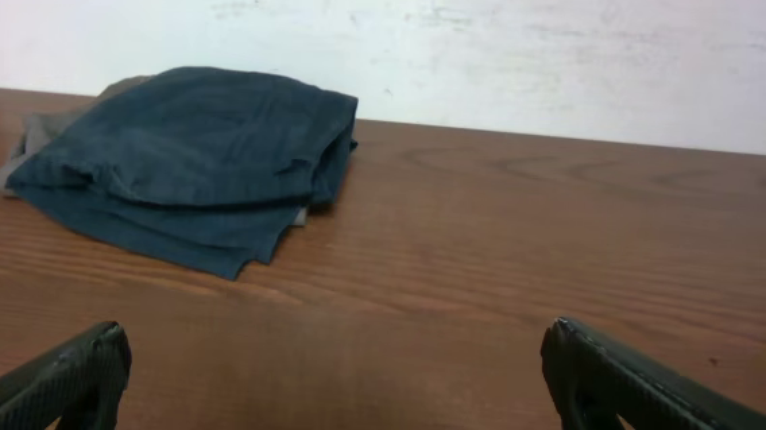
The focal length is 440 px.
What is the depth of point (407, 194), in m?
0.457
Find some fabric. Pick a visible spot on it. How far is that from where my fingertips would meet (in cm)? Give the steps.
Where the fingertips would meet: at (332, 342), depth ≈ 9.5 cm
Fabric: at (182, 173), depth ≈ 38.3 cm
Forward = object depth - fingertip depth = 38.3 - 9.5 = 28.8 cm
Right of the fingertips ≈ -13.4 cm
Down from the fingertips ≈ -4.7 cm
Straight-line distance = √(forward² + right² + down²) = √(28.8² + (-13.4)² + (-4.7)²) = 32.1 cm
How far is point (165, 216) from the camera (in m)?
0.367
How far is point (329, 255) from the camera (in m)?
0.368
